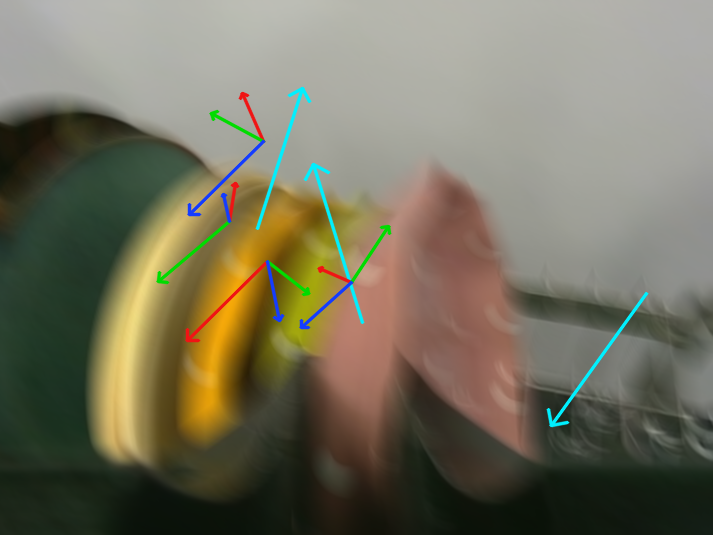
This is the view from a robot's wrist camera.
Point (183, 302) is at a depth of 23.5 cm.
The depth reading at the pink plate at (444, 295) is 20.7 cm.
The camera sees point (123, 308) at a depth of 22.3 cm.
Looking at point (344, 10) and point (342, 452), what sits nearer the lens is point (342, 452).
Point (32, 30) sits 56.4 cm from the camera.
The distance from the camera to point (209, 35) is 51.0 cm.
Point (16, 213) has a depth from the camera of 23.2 cm.
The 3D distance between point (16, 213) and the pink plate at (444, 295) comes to 17.9 cm.
